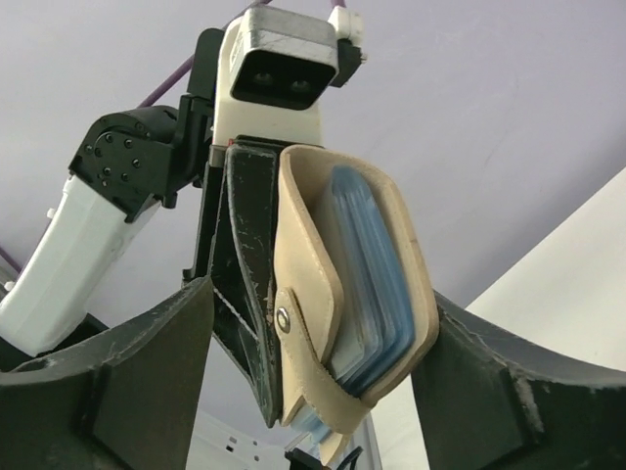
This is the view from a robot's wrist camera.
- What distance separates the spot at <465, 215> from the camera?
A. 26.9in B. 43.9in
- A.
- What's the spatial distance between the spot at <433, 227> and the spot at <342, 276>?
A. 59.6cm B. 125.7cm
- A.
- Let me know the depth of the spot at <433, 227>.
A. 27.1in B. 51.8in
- A.
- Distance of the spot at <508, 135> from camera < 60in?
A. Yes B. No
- A.
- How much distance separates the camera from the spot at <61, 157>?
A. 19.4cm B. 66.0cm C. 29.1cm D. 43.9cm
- B.
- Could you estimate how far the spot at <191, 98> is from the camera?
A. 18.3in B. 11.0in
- B.
